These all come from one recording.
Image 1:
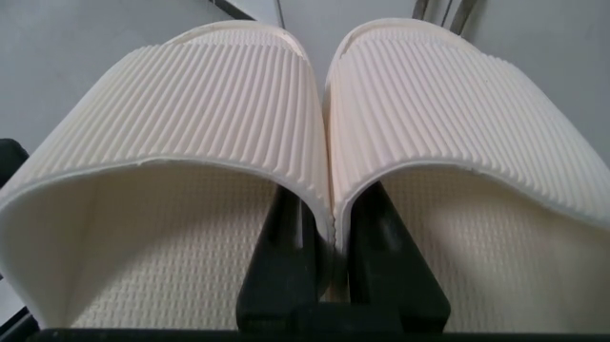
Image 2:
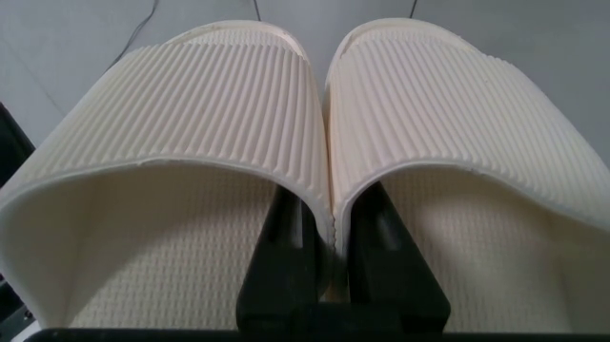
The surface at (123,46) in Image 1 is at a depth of 1.27 m.
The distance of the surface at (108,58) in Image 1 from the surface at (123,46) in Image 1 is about 0.08 m.
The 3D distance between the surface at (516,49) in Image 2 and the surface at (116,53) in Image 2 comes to 1.04 m.
